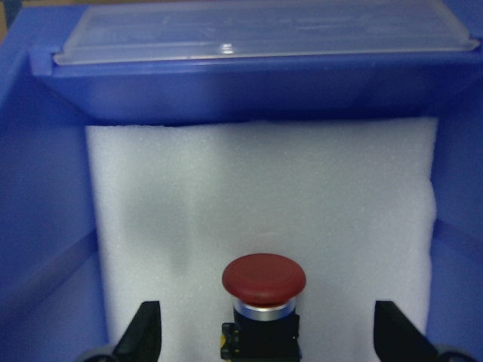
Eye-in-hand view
**I'd like the distance from the camera to the white foam liner at pixel column 264, row 182. Round it. Write numbers in words.**
seventeen centimetres

**which direction should the robot hand go, and how much, to face the white foam liner at pixel column 264, row 182 straight on
Round it. Write numbers in words.**
zero centimetres left; six centimetres up

**Find the depth of the red button at pixel column 264, row 281. Round it. Write numbers in words.**
fifteen centimetres

